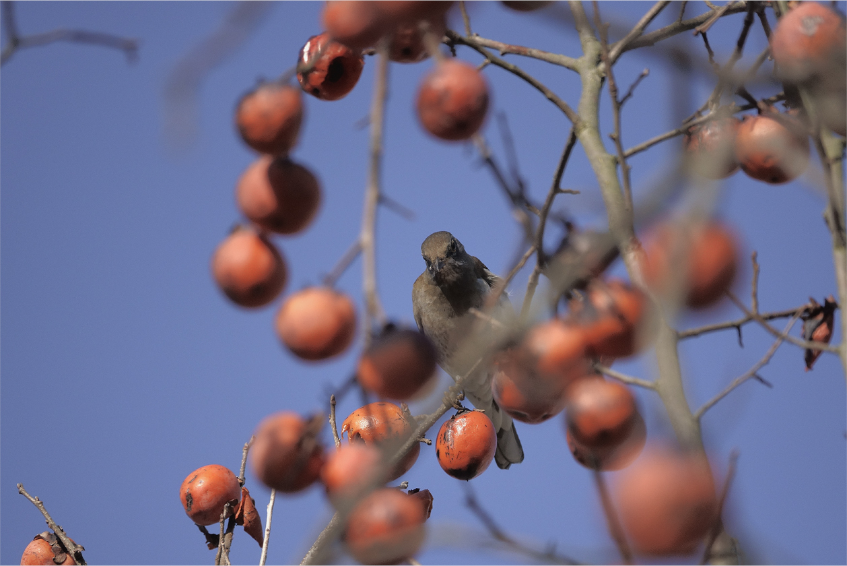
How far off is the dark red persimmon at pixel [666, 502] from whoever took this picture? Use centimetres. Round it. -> 44
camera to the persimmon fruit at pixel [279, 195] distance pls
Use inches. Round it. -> 20
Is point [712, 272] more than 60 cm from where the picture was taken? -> No.
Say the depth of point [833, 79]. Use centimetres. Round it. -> 56
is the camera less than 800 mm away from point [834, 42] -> Yes.
